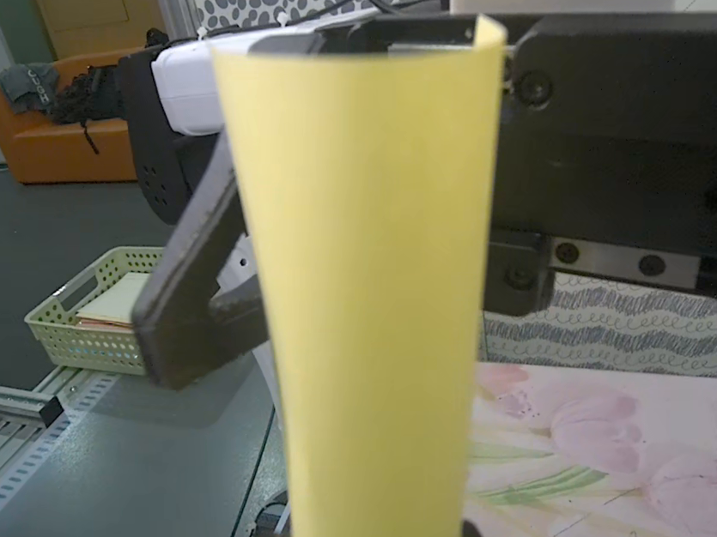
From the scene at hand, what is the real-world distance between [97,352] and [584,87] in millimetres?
869

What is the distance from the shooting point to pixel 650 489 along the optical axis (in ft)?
1.862

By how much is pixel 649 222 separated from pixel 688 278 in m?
0.016

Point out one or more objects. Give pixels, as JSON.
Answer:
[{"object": "paper", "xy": [374, 258]}]

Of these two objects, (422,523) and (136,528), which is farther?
(136,528)

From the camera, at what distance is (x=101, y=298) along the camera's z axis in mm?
975

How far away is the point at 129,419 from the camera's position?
77.6 cm

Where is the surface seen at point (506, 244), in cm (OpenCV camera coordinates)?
(3.6, -0.6, 14.1)

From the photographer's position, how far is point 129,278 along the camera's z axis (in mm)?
1014

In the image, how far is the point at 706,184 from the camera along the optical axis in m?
0.120

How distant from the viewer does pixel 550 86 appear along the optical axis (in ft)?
0.381

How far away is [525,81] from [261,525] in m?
0.580

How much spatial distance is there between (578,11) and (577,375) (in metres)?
0.636

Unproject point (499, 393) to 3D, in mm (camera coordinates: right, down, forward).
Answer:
(169, 138, 703)

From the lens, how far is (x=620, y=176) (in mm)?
126

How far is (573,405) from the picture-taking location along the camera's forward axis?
2.196ft

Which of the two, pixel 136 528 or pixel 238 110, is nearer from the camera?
pixel 238 110

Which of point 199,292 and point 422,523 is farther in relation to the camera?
point 199,292
